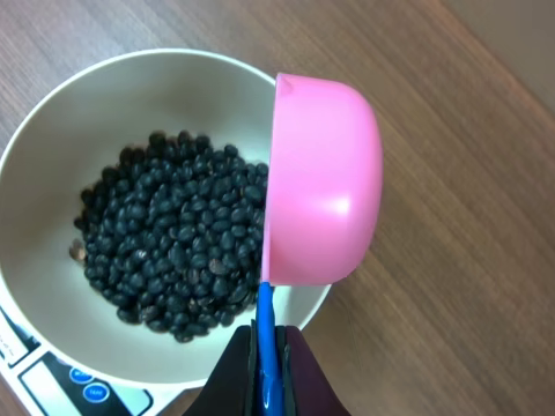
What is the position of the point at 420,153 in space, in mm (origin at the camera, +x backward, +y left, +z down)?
(-325, -123, -47)

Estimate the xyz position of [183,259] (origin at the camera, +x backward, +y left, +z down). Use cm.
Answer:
(-21.2, 5.4, 2.9)

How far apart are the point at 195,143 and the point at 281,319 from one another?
4.93 inches

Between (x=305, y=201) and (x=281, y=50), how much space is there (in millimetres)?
271

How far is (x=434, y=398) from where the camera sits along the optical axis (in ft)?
0.914

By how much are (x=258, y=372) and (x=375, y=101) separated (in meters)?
0.300

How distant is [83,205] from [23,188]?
0.144 feet

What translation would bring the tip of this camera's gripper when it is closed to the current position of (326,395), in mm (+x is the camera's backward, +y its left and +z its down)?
(34, -10, -4)

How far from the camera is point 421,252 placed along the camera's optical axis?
0.997ft

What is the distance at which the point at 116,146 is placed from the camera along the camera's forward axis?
0.750ft

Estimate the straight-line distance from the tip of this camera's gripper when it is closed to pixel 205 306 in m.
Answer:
0.128

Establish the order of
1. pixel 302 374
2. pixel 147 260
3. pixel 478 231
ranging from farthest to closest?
pixel 478 231 → pixel 147 260 → pixel 302 374

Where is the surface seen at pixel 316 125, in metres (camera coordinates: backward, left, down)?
(-0.099, -0.010, -0.022)

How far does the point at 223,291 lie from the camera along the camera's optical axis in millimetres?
214

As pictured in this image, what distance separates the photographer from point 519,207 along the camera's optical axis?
328 mm

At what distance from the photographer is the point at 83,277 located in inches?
8.28

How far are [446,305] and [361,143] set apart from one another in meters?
0.246

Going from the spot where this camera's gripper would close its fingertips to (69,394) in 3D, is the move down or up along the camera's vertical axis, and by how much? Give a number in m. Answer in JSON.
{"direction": "down", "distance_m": 0.080}

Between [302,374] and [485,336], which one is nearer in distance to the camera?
[302,374]

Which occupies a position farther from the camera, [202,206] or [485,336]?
[485,336]

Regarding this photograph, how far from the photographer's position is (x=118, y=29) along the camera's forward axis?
0.307 metres

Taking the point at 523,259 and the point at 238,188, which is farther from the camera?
the point at 523,259

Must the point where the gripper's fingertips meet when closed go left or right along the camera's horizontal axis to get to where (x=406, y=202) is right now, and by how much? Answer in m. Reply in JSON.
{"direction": "right", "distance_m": 0.109}

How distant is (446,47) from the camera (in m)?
0.357

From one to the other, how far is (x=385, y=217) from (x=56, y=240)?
234 mm

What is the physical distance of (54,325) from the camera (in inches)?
6.56

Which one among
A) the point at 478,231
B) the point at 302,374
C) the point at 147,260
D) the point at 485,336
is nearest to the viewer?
the point at 302,374
